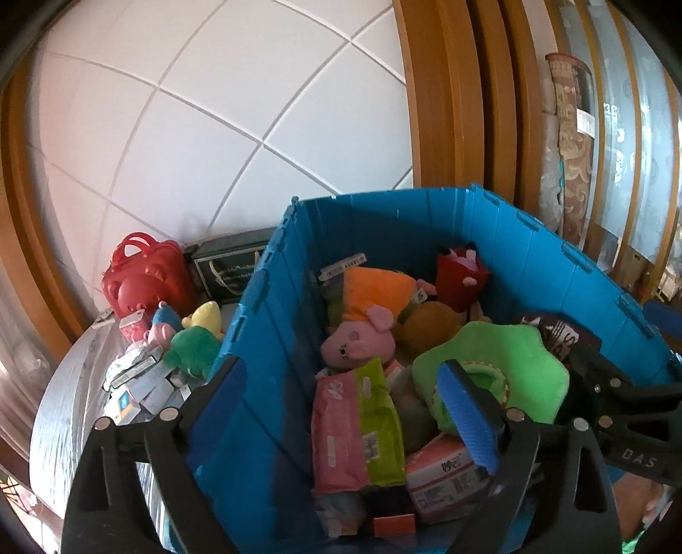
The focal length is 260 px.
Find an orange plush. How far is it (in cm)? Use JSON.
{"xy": [375, 293], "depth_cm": 42.5}
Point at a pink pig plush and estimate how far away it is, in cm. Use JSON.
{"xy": [358, 345], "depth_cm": 38.3}
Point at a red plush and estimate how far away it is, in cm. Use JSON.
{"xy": [460, 277], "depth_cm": 44.4}
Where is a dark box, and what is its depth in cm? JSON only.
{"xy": [230, 264], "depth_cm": 67.1}
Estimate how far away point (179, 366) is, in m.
0.48
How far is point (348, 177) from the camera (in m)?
0.74
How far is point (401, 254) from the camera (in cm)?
56.7
